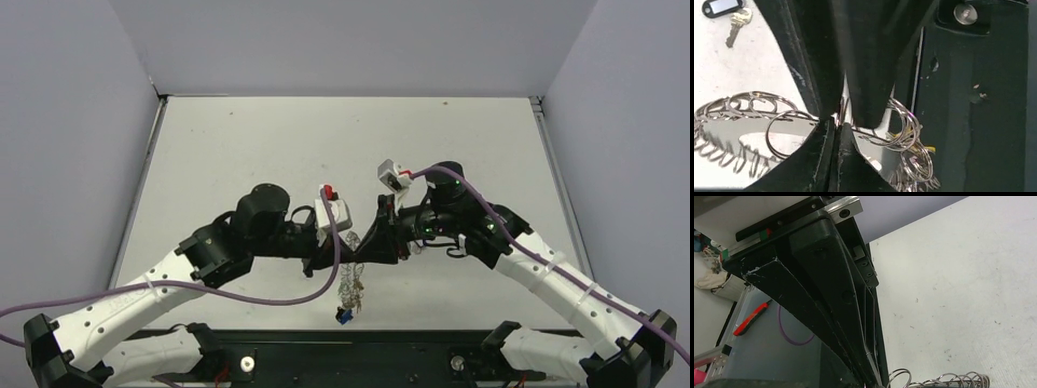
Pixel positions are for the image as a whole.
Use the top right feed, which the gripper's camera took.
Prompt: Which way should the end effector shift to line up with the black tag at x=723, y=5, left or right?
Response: Left for the black tag at x=723, y=5.

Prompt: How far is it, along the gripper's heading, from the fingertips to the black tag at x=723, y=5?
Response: Approximately 25.0 cm.

